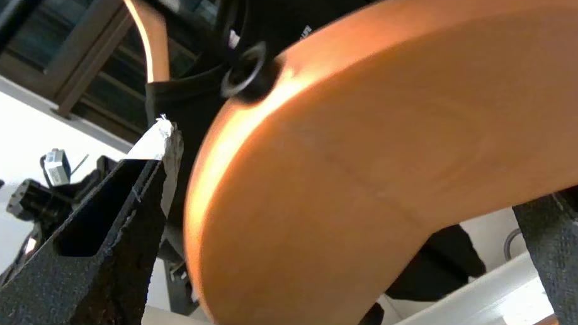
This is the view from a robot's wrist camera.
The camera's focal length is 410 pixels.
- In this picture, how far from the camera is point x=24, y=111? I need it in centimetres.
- approx. 148 centimetres
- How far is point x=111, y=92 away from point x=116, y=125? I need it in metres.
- approx. 0.14 metres
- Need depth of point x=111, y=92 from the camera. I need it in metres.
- approx. 1.63 metres
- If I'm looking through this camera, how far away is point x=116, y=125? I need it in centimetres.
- approx. 170 centimetres
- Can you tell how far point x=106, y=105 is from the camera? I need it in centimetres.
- approx. 165 centimetres
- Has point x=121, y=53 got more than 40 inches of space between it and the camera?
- yes
